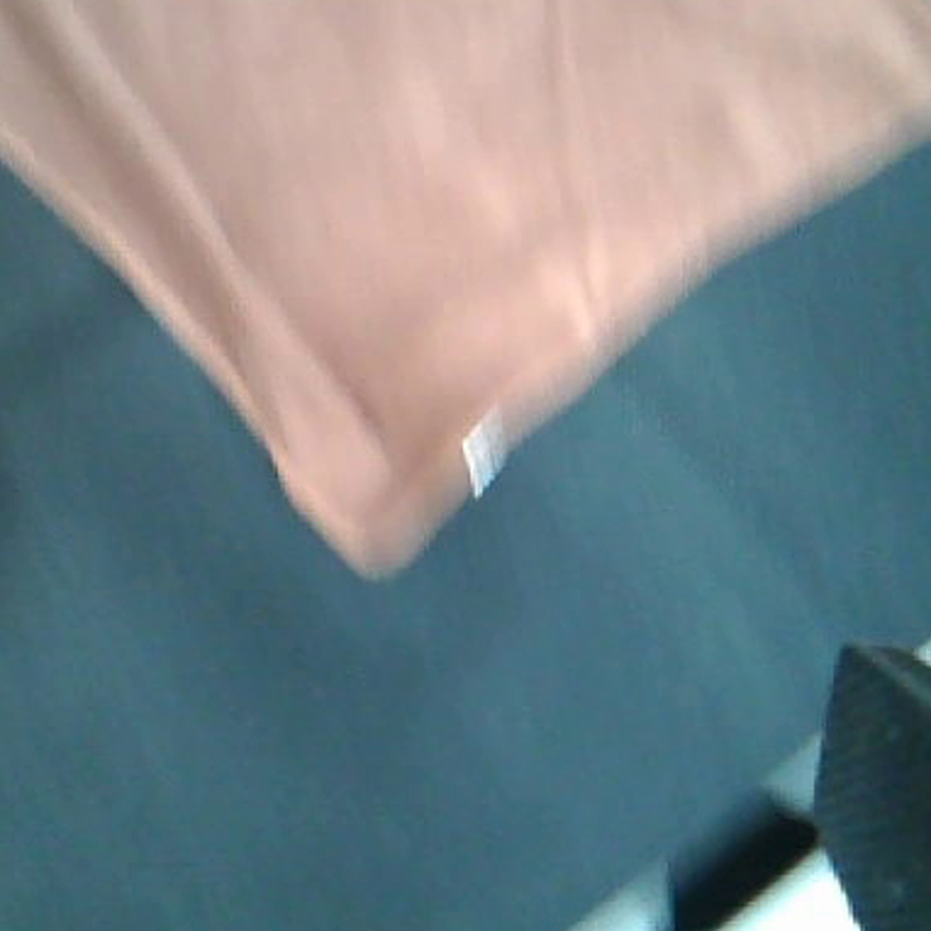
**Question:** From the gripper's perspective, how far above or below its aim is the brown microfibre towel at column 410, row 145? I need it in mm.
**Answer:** up 6

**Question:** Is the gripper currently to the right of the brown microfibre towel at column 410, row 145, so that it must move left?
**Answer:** No.

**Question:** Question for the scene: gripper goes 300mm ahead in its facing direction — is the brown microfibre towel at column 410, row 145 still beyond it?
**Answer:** Yes.

